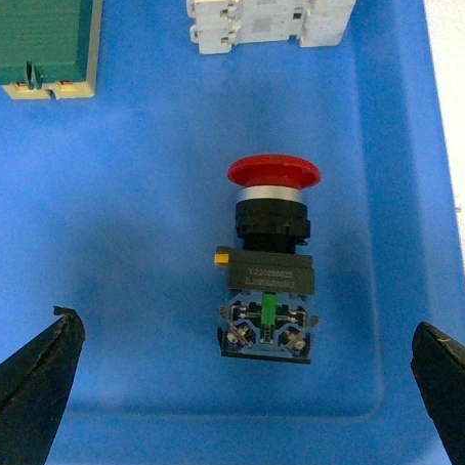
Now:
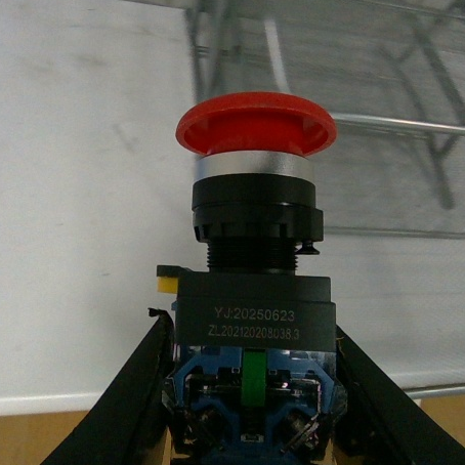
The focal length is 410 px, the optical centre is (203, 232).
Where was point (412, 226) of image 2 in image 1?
out of view
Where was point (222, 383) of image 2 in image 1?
moved
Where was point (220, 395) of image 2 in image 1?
moved
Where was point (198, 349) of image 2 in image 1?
moved
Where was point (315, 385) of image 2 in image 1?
on the gripper
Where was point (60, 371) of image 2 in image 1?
out of view
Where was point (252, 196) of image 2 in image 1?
moved
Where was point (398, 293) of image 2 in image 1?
out of view
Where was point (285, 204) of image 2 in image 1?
moved
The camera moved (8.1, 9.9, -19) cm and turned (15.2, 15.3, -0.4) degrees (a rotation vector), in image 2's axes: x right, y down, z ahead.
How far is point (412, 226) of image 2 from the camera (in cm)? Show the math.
In image 1: out of view, so can't triangulate
Depth by eye ≈ 42.4 cm
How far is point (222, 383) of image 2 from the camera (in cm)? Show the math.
In image 1: it moved, so can't triangulate
Depth by eye ≈ 7.5 cm
